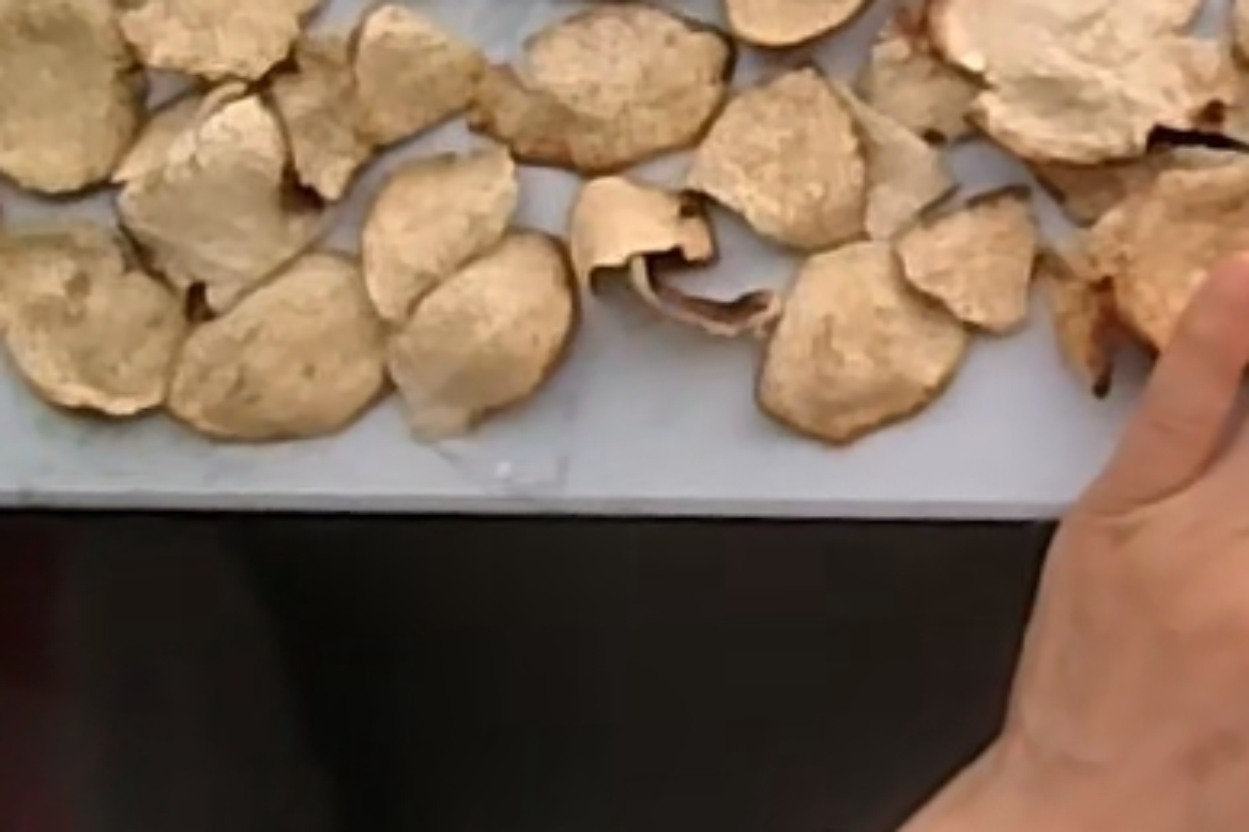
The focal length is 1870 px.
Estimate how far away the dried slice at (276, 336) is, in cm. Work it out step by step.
Edge pixels: (171, 376), (386, 376)
Physical size ≈ 4.6 cm
Size in the image = 386 − 171 = 215 px
Depth = focal length × physical size ÷ size in the image = 1870 × 4.6 ÷ 215 = 40.0 cm
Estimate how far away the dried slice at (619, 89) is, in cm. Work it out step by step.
Edge pixels: (481, 86), (728, 84)
Physical size ≈ 5.1 cm
Size in the image = √((728 − 481)² + (86 − 84)²) = 247 px
Depth = focal length × physical size ÷ size in the image = 1870 × 5.1 ÷ 247 = 38.6 cm
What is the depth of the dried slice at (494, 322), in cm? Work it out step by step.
Edge pixels: (397, 392), (570, 273)
Physical size ≈ 4.4 cm
Size in the image = √((570 − 397)² + (392 − 273)²) = 210 px
Depth = focal length × physical size ÷ size in the image = 1870 × 4.4 ÷ 210 = 39.2 cm
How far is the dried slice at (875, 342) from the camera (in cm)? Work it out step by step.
Edge pixels: (771, 418), (913, 290)
Physical size ≈ 3.9 cm
Size in the image = √((913 − 771)² + (418 − 290)²) = 191 px
Depth = focal length × physical size ÷ size in the image = 1870 × 3.9 ÷ 191 = 38.2 cm
